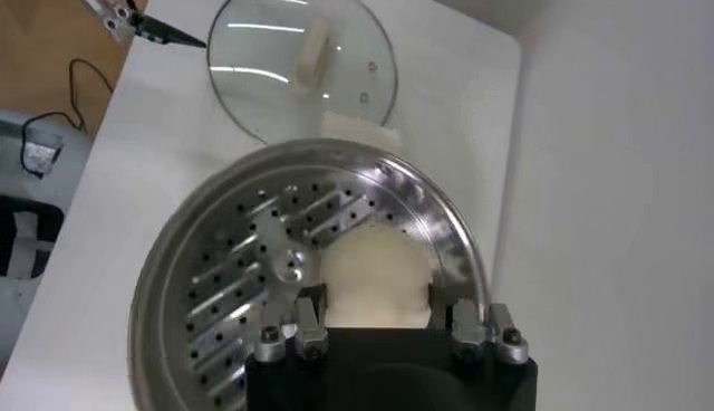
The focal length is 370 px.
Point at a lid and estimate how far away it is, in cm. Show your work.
Location: (266, 31)
Opposite edges: (210, 72), (395, 72)
Apparent span = 395 − 210 = 185 px
True span ≈ 27.5 cm
Distance = focal length × true span ÷ apparent span = 370 × 27.5 ÷ 185 = 55.0 cm
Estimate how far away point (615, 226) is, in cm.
42.2
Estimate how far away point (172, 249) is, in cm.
29.8
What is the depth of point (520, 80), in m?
0.66
